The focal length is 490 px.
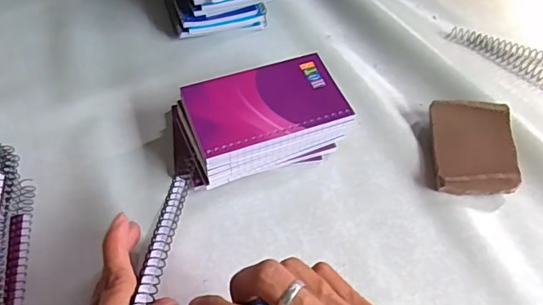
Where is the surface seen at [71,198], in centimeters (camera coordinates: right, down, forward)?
(-17.0, 3.9, 41.5)

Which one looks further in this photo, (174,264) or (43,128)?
(43,128)

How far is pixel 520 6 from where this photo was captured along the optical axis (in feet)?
1.87

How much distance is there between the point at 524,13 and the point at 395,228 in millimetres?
331

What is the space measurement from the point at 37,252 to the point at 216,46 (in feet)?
0.88

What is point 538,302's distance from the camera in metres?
0.37

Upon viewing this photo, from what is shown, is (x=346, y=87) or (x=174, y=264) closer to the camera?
(x=174, y=264)

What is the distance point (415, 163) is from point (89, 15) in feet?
1.25

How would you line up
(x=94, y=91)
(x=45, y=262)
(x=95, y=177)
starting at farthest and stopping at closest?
(x=94, y=91), (x=95, y=177), (x=45, y=262)

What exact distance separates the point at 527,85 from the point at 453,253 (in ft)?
0.69

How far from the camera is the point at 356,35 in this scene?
0.53 meters

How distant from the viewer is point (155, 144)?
1.476ft

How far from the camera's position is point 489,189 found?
41.1 centimetres

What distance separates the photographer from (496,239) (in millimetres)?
399

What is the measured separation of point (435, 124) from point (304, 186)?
0.435 ft

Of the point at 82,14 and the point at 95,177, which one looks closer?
the point at 95,177

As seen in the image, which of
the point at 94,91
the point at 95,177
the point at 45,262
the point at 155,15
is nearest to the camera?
the point at 45,262

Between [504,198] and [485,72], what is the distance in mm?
152

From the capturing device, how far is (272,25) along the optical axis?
54.4cm

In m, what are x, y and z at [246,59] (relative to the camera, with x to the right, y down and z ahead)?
(-0.027, -0.098, 0.520)

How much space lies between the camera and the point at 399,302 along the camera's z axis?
36.8cm

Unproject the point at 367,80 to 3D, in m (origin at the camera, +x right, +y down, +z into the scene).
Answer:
(0.097, -0.073, 0.498)

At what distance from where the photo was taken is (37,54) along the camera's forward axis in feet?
1.69
